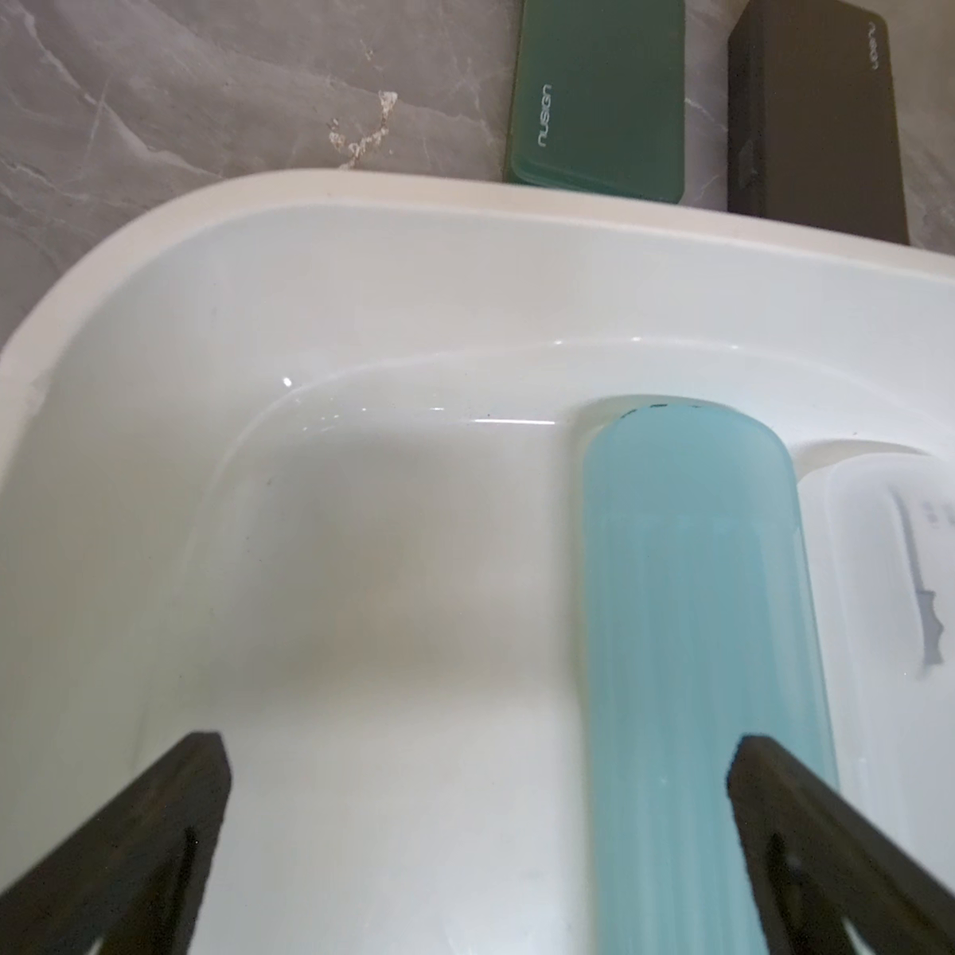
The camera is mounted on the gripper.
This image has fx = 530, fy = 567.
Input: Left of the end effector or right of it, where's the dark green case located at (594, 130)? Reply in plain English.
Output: The lateral correction needed for the dark green case located at (594, 130) is to the right.
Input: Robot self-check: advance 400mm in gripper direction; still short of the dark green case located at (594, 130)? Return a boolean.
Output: False
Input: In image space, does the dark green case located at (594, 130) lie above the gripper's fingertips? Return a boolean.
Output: True.
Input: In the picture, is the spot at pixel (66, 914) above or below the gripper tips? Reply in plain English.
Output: In the picture, the spot at pixel (66, 914) is below the gripper tips.
